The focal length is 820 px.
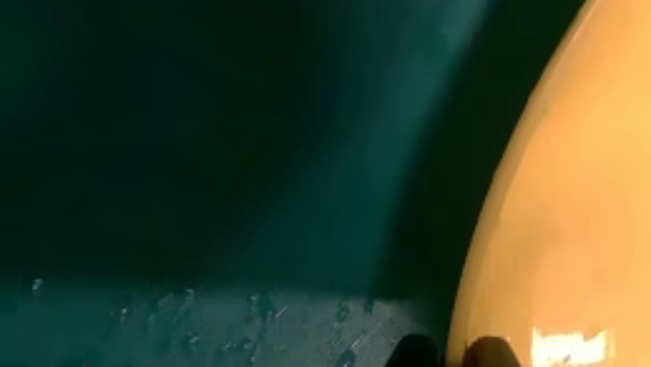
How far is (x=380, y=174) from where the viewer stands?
0.104m

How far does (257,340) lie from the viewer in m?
0.112

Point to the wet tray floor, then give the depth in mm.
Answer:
(147, 11), 96 mm

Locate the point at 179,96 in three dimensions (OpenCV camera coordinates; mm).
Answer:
(-17, -10, 100)

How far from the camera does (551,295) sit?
0.355ft

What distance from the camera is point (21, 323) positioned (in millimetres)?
111

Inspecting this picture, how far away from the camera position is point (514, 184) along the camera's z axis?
102 millimetres

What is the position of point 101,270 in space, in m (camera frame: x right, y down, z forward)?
(-0.027, 0.010, 0.108)

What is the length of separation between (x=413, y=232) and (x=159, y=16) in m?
0.041

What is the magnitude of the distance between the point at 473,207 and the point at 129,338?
4.7 centimetres

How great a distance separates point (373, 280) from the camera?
0.109m

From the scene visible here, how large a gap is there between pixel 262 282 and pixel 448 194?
0.026m

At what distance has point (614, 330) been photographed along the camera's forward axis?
0.111 m

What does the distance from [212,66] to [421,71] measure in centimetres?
2.5

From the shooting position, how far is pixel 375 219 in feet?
0.348
